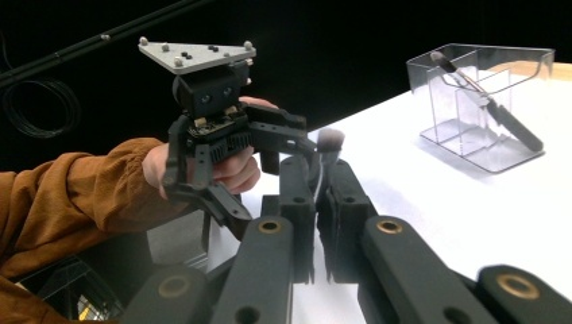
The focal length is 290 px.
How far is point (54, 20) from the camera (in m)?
0.76
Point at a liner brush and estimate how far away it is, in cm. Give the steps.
Position in the image: (501, 115)
Endpoints: (432, 53), (539, 150)
Apparent span = sqrt((539 - 432)**2 + (150 - 53)**2) = 144 px
Physical span ~ 14.0 cm
Distance = focal length * physical span / apparent span = 290 * 14.0 / 144 = 28.2 cm
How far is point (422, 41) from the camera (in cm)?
85.4
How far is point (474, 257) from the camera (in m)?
0.22
